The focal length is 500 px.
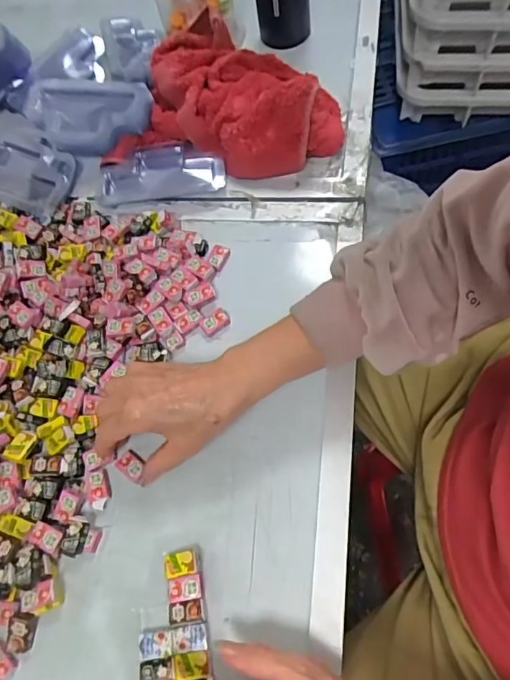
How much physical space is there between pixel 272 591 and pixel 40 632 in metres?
0.181

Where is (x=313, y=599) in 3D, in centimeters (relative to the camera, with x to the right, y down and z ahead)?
(4.3, 18.9, 36.4)

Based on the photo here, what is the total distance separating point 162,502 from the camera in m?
0.412

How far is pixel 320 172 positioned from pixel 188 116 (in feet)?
0.504

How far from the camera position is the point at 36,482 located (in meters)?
0.417

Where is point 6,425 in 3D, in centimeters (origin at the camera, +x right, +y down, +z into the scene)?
(-21.6, 7.5, 43.2)

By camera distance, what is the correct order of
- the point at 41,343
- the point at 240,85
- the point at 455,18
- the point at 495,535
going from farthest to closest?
the point at 455,18, the point at 240,85, the point at 41,343, the point at 495,535

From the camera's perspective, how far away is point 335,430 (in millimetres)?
404

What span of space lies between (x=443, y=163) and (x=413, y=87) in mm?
152

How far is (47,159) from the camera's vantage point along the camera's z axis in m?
0.553

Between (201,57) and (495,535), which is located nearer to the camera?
(495,535)

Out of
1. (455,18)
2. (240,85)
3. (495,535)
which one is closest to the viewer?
(495,535)

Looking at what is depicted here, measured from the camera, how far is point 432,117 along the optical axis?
0.822 meters

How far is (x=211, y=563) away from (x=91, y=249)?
0.316m

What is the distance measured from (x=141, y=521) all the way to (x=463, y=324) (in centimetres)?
29.6

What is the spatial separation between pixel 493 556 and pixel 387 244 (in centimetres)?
22.7

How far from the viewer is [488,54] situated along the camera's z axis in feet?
2.293

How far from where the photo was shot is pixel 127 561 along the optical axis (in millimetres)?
397

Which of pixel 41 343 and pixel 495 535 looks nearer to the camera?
pixel 495 535

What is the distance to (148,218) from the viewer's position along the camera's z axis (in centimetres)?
51.7

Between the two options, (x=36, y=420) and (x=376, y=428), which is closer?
(x=36, y=420)

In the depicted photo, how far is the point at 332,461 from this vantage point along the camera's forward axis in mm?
400

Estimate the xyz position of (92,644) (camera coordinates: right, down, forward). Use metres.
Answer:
(-0.123, 0.231, 0.377)
